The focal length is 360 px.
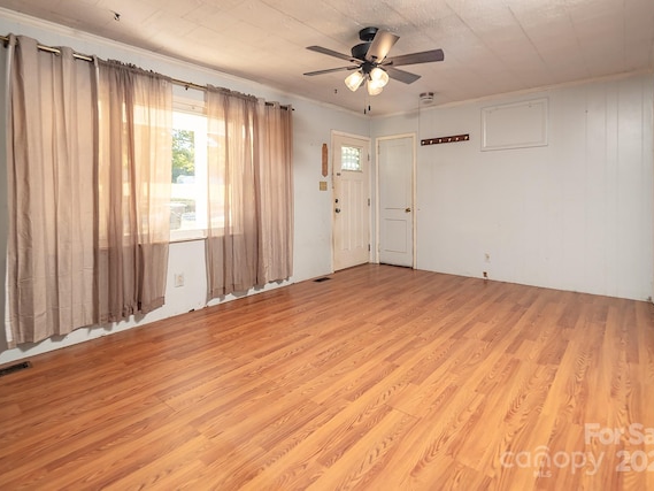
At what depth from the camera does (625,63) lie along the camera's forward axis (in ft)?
12.4

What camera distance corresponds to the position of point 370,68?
120 inches

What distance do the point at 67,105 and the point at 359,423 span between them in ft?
10.6

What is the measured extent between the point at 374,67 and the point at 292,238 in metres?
2.61

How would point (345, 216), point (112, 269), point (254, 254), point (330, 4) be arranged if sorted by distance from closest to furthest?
point (330, 4) → point (112, 269) → point (254, 254) → point (345, 216)

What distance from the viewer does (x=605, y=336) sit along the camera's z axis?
309 centimetres

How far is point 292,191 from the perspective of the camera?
489cm

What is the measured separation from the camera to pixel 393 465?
5.46 feet

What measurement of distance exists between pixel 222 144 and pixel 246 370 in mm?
2575

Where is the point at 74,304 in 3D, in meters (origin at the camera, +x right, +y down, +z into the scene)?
(-2.10, 0.49, 3.07)

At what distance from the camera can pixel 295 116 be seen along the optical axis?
16.7ft

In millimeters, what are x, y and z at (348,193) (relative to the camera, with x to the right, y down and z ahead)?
(369, -866, 6071)

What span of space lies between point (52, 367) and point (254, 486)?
2.09m

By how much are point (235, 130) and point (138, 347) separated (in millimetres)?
2498

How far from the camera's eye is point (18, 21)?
2797 mm

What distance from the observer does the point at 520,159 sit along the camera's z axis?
488cm

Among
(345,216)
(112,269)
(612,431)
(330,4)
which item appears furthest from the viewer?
(345,216)

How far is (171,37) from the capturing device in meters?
3.20

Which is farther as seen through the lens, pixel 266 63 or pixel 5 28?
pixel 266 63

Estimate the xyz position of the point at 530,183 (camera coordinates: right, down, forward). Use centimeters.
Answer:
(274, -84, 482)

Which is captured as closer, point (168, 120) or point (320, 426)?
point (320, 426)

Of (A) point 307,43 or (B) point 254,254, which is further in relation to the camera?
(B) point 254,254

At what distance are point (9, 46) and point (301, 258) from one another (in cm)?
363
